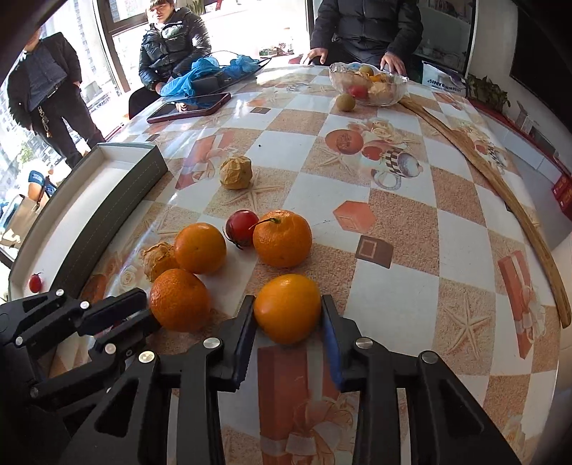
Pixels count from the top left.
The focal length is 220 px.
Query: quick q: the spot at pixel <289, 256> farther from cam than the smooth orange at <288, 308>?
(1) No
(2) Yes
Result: 2
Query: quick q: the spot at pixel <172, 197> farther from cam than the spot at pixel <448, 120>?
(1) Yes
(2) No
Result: 2
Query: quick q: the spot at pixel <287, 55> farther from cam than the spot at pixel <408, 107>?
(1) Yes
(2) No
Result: 1
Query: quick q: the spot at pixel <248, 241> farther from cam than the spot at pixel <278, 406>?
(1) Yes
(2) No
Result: 1
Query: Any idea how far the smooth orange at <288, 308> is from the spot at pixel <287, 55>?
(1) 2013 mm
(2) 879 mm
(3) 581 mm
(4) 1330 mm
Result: 4
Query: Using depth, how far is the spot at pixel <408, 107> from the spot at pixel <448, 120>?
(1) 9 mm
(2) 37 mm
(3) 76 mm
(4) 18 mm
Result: 3
